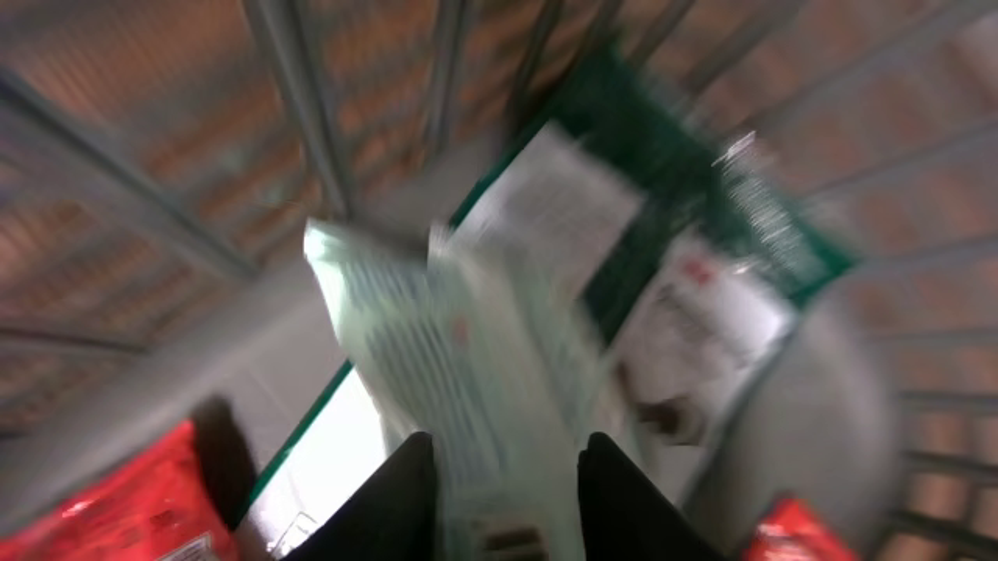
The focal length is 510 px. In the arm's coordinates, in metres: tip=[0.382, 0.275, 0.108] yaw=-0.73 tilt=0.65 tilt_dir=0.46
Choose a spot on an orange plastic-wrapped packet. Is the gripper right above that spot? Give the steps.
Orange plastic-wrapped packet: at (144, 516)
Spot straight below the gripper: (435, 411)
Offset right in the image ≈ -0.078 m
Offset up in the image ≈ -0.023 m
Image right, in the arm's axes = (cos(yaw), sin(yaw)) = (cos(-0.73), sin(-0.73)) = (0.745, -0.667)
Image up, in the arm's axes = (-sin(yaw), cos(yaw)) = (0.667, 0.745)
Move = offset right · image right + offset up · image up = -0.078 · (0.745, -0.667) + (-0.023) · (0.667, 0.745) = (-0.073, 0.035) m
Goal = tip + move = (0.382, 0.275) + (-0.073, 0.035) = (0.309, 0.310) m
Length of the move = √((-0.073)² + 0.035²) = 0.081 m
Lined up (within 0.02 m)? 0.081 ≥ 0.02, so no
